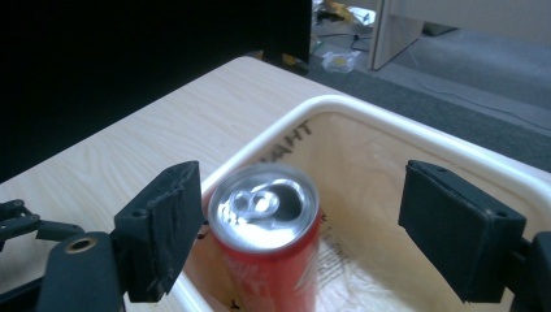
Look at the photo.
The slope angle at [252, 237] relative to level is 4°.
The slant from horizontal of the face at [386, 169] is 88°.
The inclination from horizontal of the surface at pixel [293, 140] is 86°.
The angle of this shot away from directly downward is 45°.
